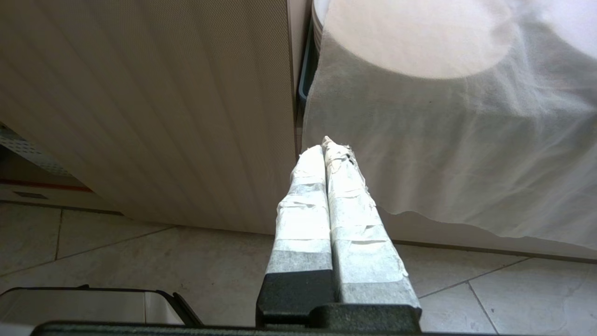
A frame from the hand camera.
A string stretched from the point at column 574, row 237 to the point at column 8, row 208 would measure 1.24 m.
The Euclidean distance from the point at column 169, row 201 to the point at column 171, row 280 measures 0.21 m.
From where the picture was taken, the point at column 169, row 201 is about 0.57 m away.
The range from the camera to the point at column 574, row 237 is 0.50 m.
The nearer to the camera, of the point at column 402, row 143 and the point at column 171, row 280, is the point at column 402, row 143.
